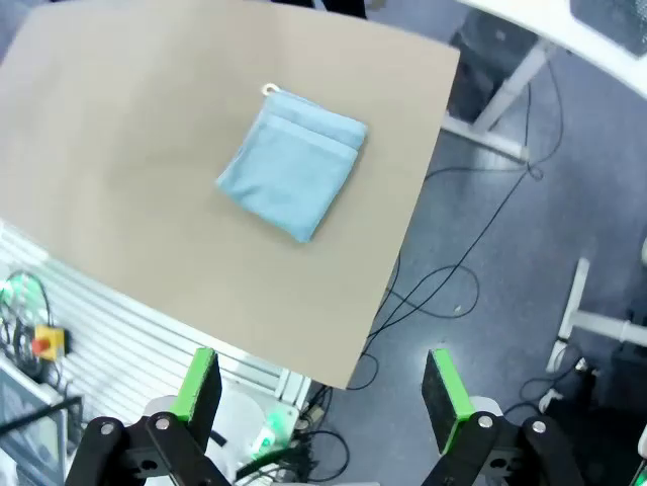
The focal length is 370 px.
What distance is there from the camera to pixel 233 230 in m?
0.569

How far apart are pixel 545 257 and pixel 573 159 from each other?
18.72 inches

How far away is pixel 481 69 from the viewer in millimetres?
1079

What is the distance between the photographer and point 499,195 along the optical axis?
1383mm

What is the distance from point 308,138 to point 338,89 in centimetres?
10.4

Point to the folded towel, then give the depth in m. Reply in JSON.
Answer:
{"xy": [294, 174], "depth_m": 0.537}

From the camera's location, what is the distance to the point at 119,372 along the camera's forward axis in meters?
0.729

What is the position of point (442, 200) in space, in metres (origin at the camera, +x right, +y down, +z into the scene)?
(0.465, -0.198, 1.407)

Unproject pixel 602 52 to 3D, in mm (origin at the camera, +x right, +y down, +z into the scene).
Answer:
(578, -415, 525)

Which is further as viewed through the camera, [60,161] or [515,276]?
[515,276]

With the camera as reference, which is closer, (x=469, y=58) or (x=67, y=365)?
(x=67, y=365)

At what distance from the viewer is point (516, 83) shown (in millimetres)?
889

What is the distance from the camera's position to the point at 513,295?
53.76 inches

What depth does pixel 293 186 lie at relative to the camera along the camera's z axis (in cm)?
53.5

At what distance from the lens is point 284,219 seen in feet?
1.745

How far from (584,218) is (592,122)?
480 millimetres

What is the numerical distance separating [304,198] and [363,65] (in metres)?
0.253
